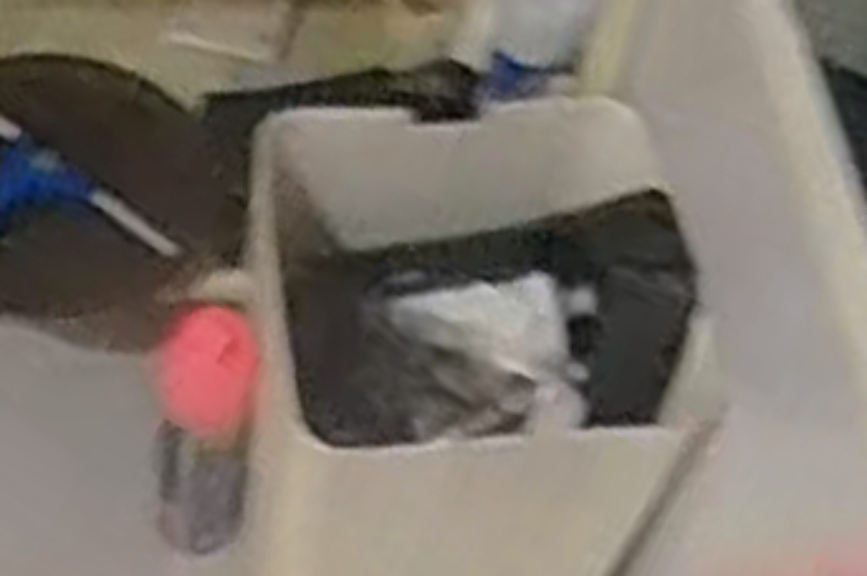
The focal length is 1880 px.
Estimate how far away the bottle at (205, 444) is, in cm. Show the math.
Edges: (205, 302), (205, 556)
Real size ≈ 19.1 cm
Apparent size = 556 - 302 = 254 px
Depth = focal length × real size / apparent size = 1880 × 19.1 / 254 = 141.4 cm
